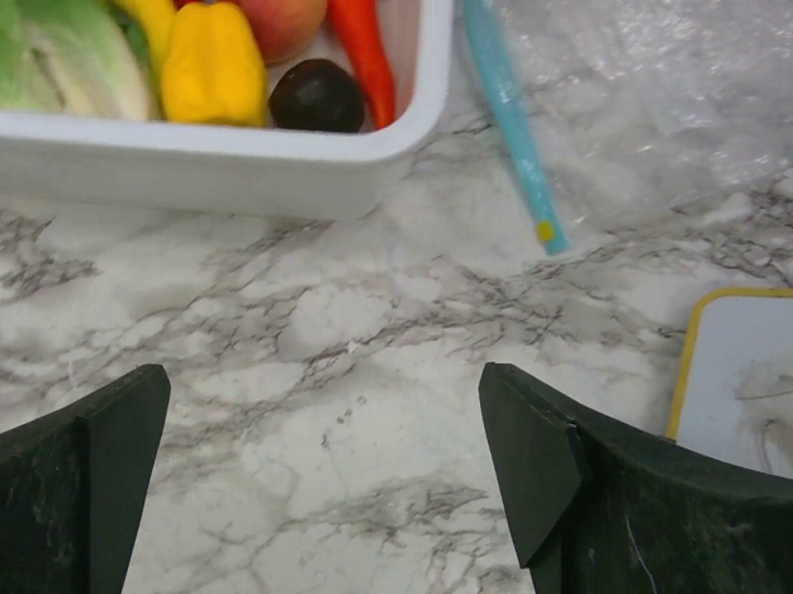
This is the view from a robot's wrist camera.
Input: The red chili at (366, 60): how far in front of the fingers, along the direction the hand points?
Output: about 30.0 centimeters
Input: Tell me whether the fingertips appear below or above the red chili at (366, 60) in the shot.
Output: below
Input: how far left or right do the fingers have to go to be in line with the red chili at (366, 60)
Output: right 2.2 centimeters
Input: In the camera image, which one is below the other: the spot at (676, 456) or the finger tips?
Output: the spot at (676, 456)
